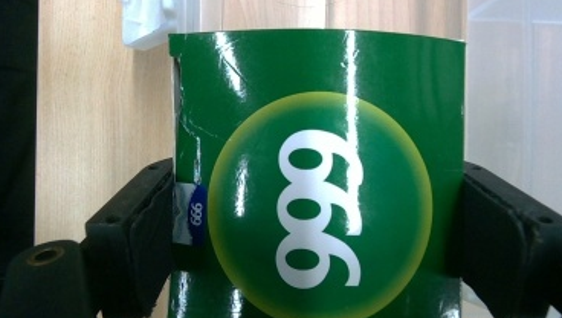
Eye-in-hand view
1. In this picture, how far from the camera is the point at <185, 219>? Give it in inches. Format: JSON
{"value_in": 3.2}
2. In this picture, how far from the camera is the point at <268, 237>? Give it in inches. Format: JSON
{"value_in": 3.0}
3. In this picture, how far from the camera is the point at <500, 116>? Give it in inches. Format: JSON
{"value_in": 9.8}
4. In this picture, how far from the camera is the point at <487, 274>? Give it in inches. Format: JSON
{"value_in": 3.0}
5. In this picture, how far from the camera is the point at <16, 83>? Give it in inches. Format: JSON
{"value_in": 10.0}
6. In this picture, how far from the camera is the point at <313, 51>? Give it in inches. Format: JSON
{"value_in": 2.8}
